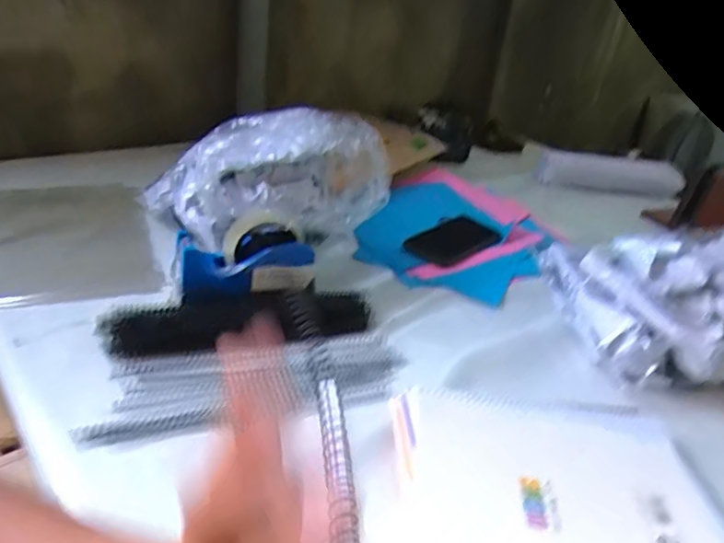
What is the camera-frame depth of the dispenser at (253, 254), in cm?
65.3
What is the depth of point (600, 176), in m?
1.146
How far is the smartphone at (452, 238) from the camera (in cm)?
88.2
